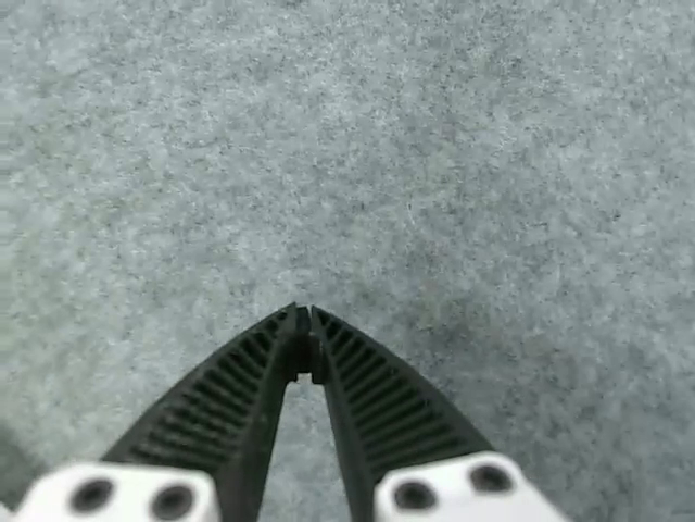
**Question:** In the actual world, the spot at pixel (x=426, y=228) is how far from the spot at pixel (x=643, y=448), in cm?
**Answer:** 11.9

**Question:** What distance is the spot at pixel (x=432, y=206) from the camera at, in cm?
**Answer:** 20.7

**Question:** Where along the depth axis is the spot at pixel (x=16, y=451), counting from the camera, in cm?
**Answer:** 19.1

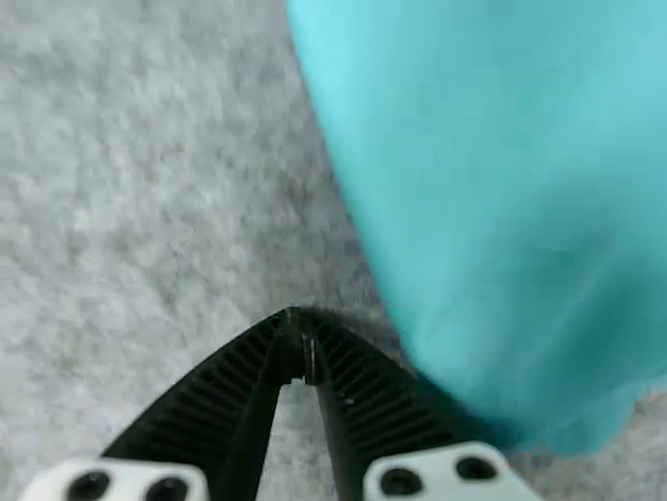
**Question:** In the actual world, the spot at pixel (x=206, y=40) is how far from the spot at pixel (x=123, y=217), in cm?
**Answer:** 4.9

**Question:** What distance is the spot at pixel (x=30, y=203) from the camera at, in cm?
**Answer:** 12.0

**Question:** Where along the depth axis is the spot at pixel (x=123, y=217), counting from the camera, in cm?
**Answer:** 12.3

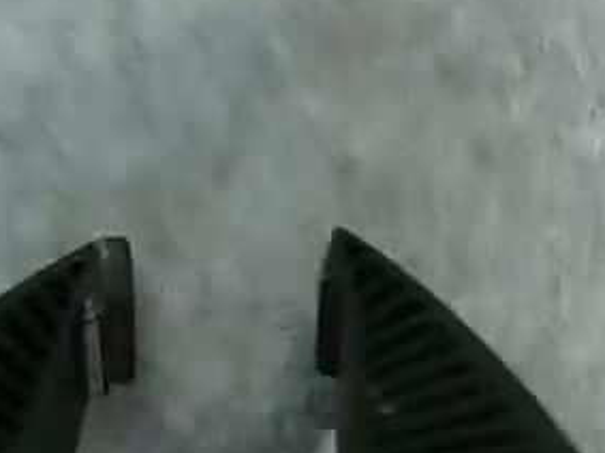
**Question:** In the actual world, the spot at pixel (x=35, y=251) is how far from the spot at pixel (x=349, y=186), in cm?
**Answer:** 5.1

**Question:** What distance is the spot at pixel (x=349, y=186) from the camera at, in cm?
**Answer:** 15.7

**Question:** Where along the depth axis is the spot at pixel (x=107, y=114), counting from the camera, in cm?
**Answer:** 13.8

